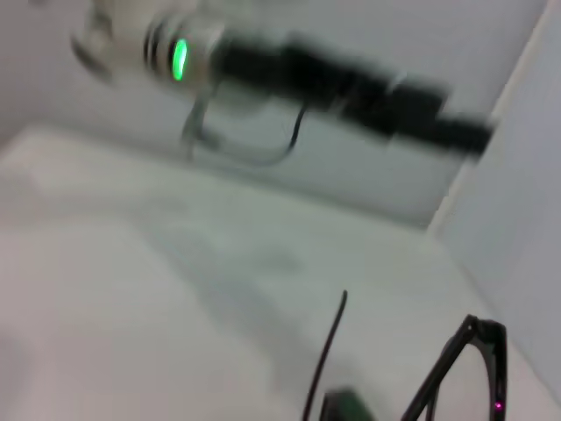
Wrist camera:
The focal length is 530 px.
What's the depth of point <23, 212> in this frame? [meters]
0.424 m.
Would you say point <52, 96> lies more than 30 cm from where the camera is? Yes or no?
Yes.
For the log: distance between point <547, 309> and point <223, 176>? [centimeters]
36.6 cm.
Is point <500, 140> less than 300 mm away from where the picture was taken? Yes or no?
No.
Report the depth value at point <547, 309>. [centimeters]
50.1 cm.
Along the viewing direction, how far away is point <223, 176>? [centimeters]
62.6 cm.
